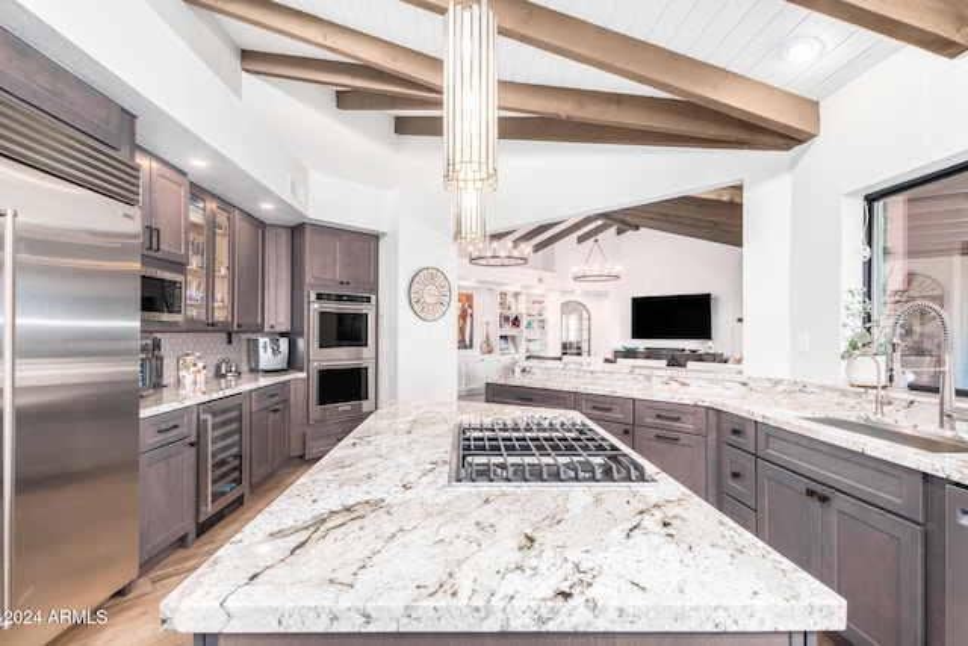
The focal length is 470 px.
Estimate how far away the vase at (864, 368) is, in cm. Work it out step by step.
Edges: (845, 370), (886, 370)
Actual span ≈ 20.3 cm
Apparent span = 886 − 845 = 41 px
Distance from the camera = focal length × actual span ÷ apparent span = 470 × 20.3 ÷ 41 = 232.7 cm
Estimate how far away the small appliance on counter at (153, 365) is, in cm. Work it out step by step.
Edges: (151, 335), (151, 390)
Actual span ≈ 33.8 cm
Apparent span = 390 − 335 = 55 px
Distance from the camera = focal length × actual span ÷ apparent span = 470 × 33.8 ÷ 55 = 288.8 cm
